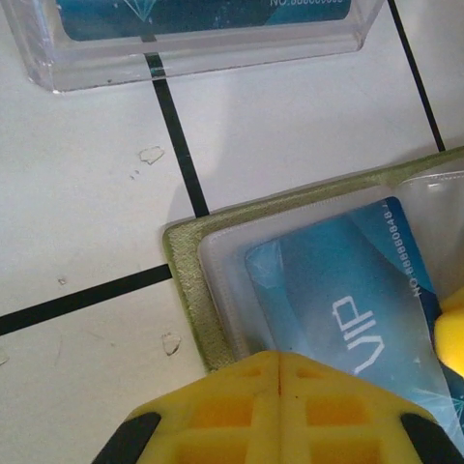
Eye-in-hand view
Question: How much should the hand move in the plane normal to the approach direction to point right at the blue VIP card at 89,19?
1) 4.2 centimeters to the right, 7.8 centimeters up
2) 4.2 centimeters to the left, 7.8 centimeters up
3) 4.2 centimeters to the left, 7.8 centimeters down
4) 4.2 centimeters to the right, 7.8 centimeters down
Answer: 2) 4.2 centimeters to the left, 7.8 centimeters up

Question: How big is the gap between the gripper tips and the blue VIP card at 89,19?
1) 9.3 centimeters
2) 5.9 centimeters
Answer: 1) 9.3 centimeters

